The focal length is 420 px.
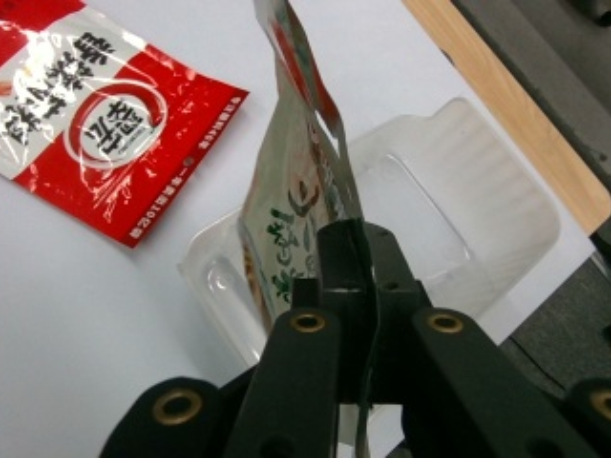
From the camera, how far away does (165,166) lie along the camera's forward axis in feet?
1.04

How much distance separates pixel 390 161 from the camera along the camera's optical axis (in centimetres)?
37.4

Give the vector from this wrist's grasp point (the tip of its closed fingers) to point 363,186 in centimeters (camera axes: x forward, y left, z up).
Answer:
(24.8, -3.9, 4.4)

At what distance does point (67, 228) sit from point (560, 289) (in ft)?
4.05

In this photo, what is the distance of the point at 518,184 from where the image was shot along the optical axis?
30.2cm

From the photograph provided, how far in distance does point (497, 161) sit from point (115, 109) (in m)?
0.30

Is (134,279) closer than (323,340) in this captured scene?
No

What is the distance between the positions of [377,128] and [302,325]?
0.27 m

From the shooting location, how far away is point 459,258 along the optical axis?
0.36 m

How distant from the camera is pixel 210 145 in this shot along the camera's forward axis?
1.060 feet

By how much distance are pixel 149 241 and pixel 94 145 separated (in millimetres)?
86

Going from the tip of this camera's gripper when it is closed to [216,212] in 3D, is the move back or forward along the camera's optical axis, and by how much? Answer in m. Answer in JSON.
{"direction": "forward", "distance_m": 0.212}

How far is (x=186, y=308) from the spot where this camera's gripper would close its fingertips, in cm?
21.3

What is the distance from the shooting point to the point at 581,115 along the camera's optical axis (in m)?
1.34

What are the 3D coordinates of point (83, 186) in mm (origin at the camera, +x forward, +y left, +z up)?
(302, 160, 31)

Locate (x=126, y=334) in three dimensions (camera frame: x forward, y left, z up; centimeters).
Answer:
(28.1, 12.0, -7.1)

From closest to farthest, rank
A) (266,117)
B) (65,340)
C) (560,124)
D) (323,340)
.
1. (323,340)
2. (65,340)
3. (266,117)
4. (560,124)

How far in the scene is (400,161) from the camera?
375 millimetres

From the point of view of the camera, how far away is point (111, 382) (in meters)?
0.27

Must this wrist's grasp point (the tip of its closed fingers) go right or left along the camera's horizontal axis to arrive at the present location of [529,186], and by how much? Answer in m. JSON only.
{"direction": "right", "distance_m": 0.152}

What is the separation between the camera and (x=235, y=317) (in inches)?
11.96

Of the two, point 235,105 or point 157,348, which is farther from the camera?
point 235,105

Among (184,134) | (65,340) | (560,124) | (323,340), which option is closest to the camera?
(323,340)

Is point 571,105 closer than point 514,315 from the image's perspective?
No

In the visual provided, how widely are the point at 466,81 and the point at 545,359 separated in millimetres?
909

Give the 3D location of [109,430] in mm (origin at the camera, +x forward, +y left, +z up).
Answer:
(261, 122, -126)

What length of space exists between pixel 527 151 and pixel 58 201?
1.473 ft
